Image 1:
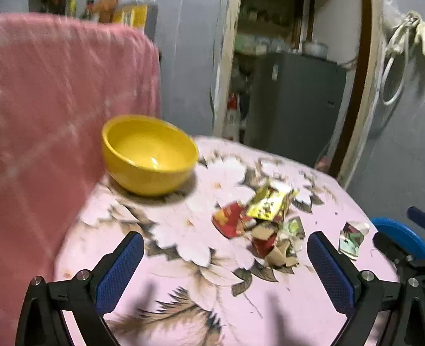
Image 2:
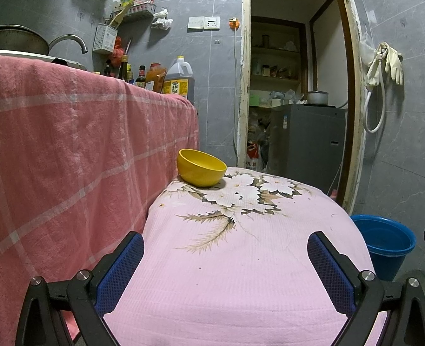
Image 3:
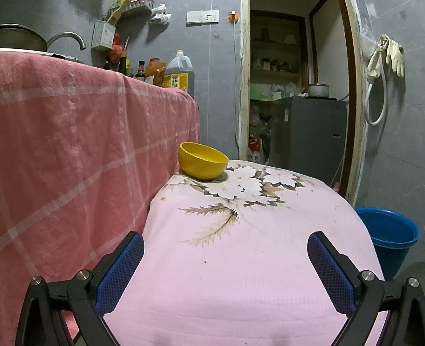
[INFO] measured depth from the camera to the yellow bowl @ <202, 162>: 467 mm
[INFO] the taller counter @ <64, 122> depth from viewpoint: 149 mm
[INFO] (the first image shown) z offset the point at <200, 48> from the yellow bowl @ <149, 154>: 260 mm
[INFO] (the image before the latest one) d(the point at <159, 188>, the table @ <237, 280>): 306 mm
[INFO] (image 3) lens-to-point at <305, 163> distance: 1325 mm
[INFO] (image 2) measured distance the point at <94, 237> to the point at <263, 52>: 2422 mm
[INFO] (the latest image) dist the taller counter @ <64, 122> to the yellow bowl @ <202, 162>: 343 mm
